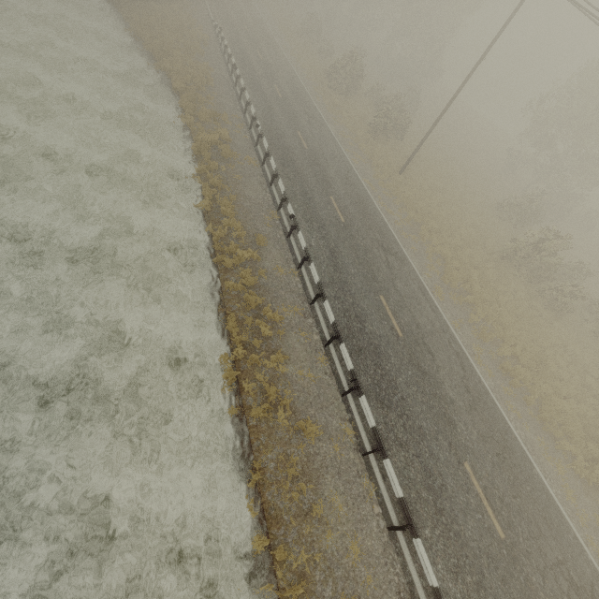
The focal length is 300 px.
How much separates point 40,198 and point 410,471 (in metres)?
17.2

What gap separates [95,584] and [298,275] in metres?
11.2

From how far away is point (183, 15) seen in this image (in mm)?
27516

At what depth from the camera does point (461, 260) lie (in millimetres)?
19219

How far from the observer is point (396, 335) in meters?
13.3

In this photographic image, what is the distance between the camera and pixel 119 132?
16031 mm

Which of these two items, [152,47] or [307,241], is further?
[152,47]

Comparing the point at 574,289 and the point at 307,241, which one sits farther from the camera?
the point at 574,289

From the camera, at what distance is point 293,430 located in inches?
378

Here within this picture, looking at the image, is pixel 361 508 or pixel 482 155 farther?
pixel 482 155

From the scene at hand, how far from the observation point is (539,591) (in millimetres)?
9102

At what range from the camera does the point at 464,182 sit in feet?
91.9

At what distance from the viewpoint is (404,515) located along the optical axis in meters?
8.66

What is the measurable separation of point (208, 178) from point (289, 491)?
14496 millimetres

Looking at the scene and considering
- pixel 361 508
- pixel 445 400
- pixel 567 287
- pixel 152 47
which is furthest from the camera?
pixel 152 47

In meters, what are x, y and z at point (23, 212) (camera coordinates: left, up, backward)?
(10.47, 3.29, -11.38)

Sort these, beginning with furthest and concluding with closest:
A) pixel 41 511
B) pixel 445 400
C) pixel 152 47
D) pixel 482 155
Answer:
pixel 482 155 > pixel 152 47 > pixel 445 400 > pixel 41 511

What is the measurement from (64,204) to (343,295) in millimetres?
12290

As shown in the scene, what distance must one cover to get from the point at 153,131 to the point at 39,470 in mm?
16868

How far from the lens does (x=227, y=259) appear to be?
12.3 m
